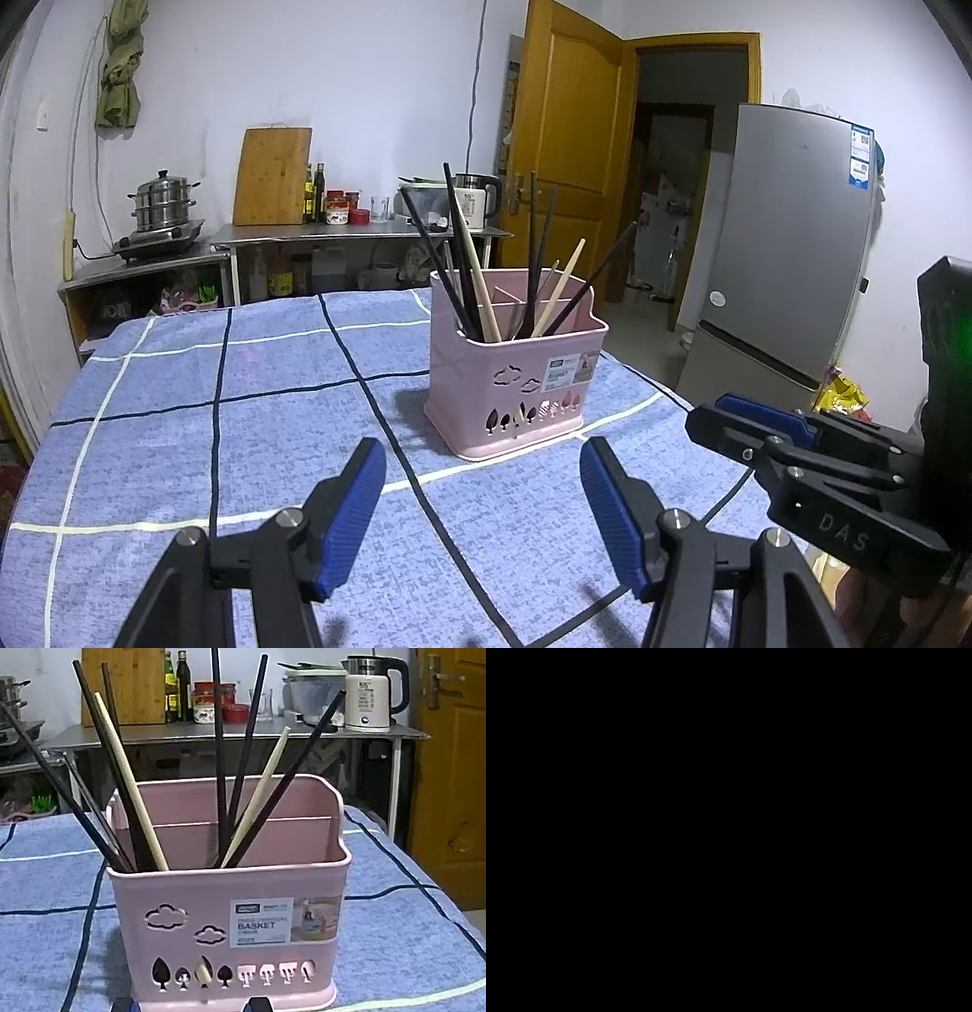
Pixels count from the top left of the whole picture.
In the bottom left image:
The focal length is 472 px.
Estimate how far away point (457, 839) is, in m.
1.521
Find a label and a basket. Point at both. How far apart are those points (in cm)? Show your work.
Label: at (282, 923), depth ≈ 28.2 cm
Basket: at (229, 933), depth ≈ 28.6 cm
Offset in the image plane ≈ 3.2 cm
Depth offset = 28.6 - 28.2 = 0.4 cm
Straight-line distance = sqrt(offset in the image plane^2 + depth offset^2) = sqrt(3.2^2 + 0.4^2) = 3.2 cm
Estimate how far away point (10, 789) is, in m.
1.402
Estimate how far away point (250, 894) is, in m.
0.272
